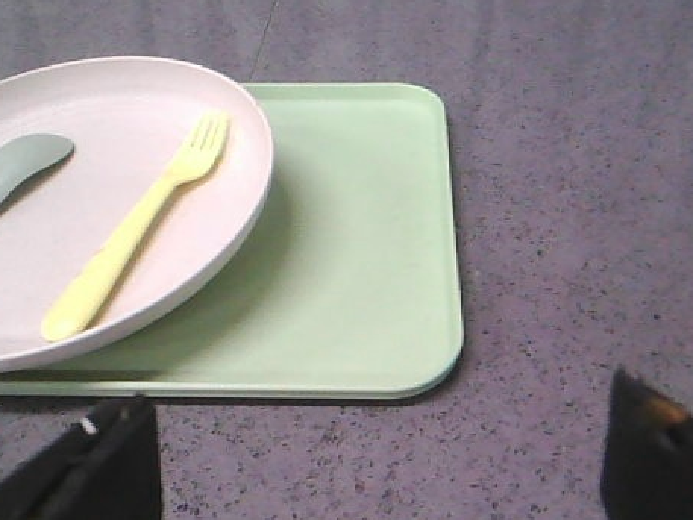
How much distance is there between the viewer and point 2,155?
0.452 metres

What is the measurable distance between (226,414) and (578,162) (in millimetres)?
262

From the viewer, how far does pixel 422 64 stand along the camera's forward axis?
21.87 inches

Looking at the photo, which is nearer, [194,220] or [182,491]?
[182,491]

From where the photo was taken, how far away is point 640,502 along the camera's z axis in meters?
0.102

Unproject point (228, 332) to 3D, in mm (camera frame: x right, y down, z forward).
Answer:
(-56, 34, 356)

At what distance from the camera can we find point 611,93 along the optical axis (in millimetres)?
511

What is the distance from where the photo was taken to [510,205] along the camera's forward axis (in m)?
0.422

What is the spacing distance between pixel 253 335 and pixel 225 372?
2.4 centimetres

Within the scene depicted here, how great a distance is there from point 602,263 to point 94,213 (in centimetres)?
28.0

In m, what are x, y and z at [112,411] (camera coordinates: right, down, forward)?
(-0.033, 0.021, 0.107)

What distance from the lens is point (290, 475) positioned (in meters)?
0.300

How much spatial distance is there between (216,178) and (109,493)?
1.184 ft

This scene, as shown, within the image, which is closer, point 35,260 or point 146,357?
point 146,357

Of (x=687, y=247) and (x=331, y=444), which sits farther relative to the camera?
(x=687, y=247)

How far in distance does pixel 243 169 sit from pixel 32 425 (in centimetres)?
18.7

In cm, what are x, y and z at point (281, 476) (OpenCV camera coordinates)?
(-2.6, 8.6, 30.0)

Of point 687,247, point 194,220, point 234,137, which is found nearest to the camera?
point 687,247

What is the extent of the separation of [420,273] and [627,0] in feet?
1.257

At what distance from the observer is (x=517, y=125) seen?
486 mm

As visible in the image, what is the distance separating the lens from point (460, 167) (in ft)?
1.483

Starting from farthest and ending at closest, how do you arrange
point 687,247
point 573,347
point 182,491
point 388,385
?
point 687,247 > point 573,347 > point 388,385 > point 182,491

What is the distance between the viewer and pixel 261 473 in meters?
0.301
